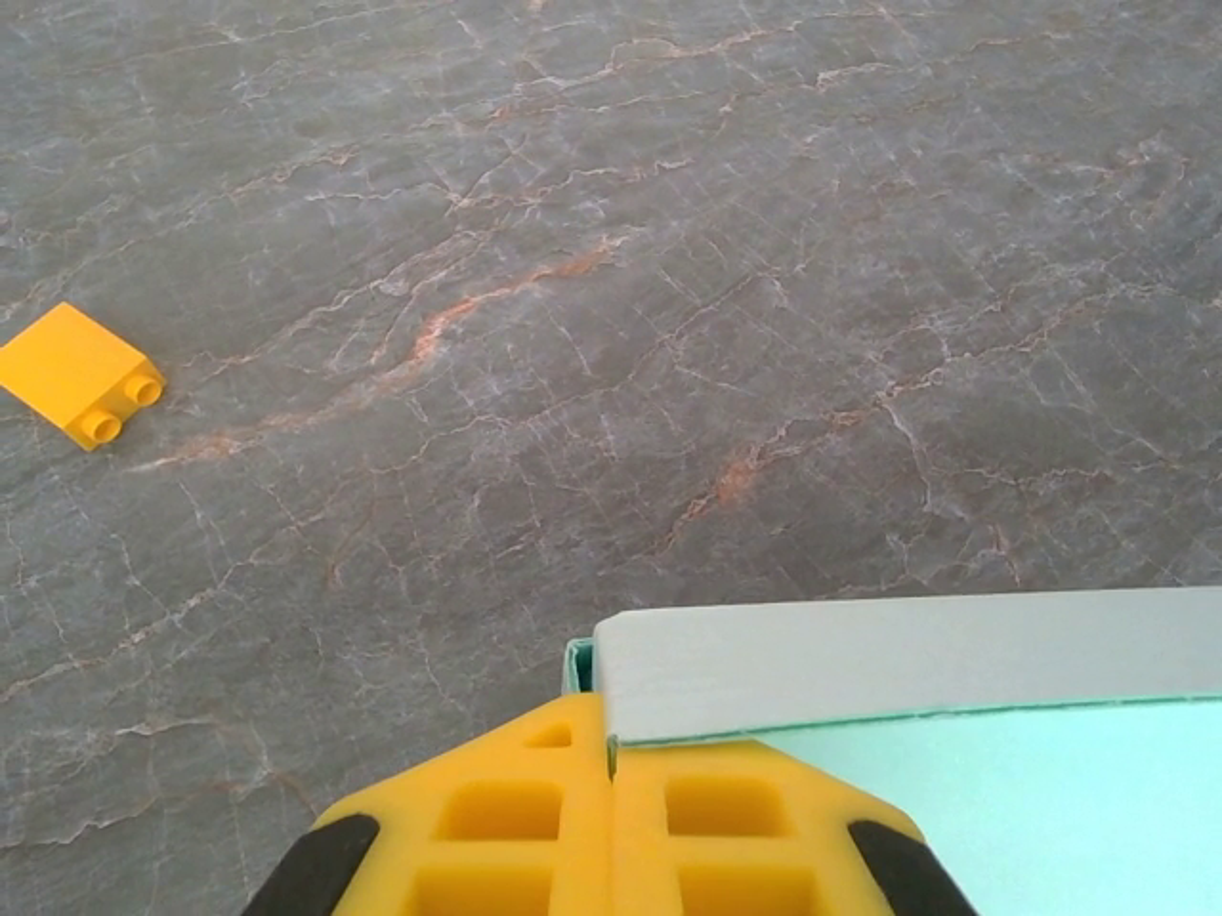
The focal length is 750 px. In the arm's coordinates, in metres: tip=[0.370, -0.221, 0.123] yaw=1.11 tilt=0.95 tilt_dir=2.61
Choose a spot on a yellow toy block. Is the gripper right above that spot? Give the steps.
Yellow toy block: pixel (83, 376)
Where the gripper would land: (575, 804)
Offset right in the image ≈ -0.152 m
Offset up in the image ≈ 0.117 m
Image right, in the arm's axes = (cos(yaw), sin(yaw)) = (cos(1.11), sin(1.11)) = (0.445, 0.896)
Image up, in the arm's axes = (-sin(yaw), cos(yaw)) = (-0.896, 0.445)
Move = offset right * image right + offset up * image up = -0.152 * (0.445, 0.896) + 0.117 * (-0.896, 0.445) = (-0.172, -0.084) m
New position = tip + move = (0.370, -0.221) + (-0.172, -0.084) = (0.198, -0.305) m
Distance to move = sqrt((-0.172)^2 + (-0.084)^2) = 0.191 m
Lined up (within 0.02 m)? 0.191 >= 0.02, so no
